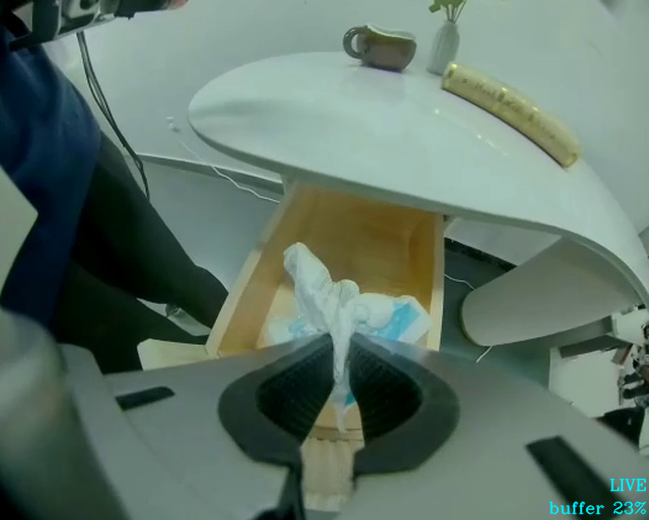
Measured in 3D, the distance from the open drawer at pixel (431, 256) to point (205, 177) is 149.4 centimetres.
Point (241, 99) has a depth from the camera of 13.3 centimetres.
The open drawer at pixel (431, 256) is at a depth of 21.9 centimetres.
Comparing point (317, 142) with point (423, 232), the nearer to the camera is point (317, 142).
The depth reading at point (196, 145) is 97.6 centimetres.
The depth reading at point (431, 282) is 20.0 centimetres.
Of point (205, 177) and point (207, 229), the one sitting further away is point (205, 177).
